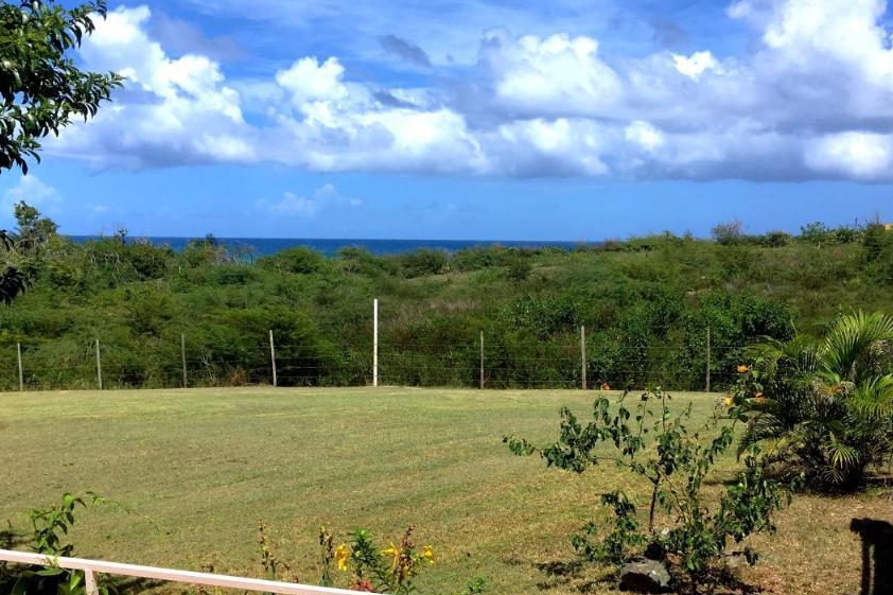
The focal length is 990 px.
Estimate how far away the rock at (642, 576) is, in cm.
650.0
